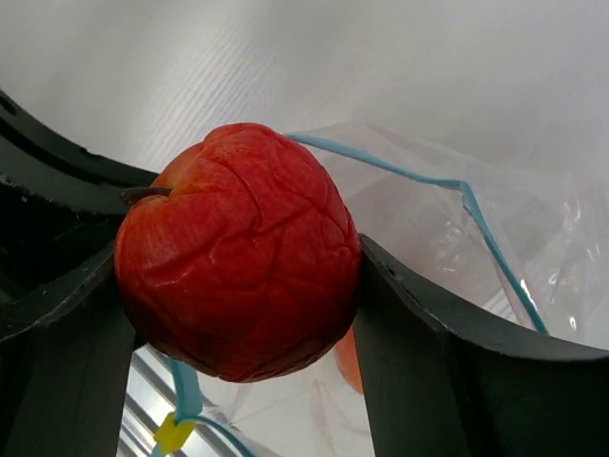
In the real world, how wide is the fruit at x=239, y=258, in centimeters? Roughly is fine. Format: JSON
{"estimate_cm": 6}
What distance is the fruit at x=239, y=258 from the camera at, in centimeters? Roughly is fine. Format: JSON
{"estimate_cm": 10}
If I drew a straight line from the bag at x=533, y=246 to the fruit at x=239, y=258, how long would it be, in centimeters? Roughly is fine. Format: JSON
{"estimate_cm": 23}
